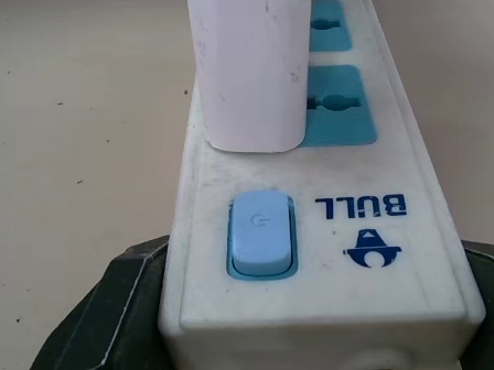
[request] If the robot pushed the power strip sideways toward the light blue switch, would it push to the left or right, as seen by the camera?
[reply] Left.
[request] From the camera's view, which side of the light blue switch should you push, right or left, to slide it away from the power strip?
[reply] Right.
